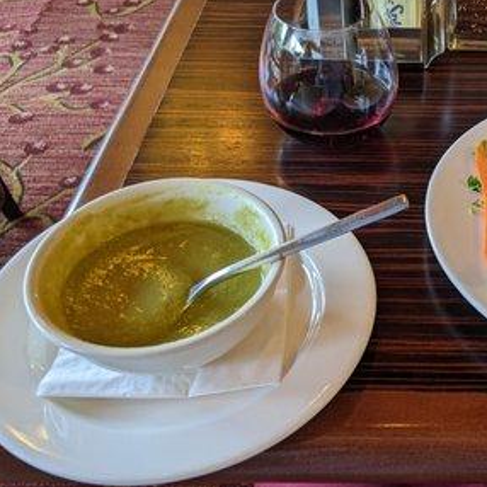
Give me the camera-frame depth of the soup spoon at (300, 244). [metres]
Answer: About 0.595 m.
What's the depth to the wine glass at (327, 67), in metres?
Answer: About 0.756 m.
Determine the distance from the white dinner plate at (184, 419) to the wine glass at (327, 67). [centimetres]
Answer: About 29.9 cm.
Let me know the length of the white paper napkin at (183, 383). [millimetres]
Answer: About 138 mm.
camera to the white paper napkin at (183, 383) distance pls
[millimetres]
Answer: About 576 mm.
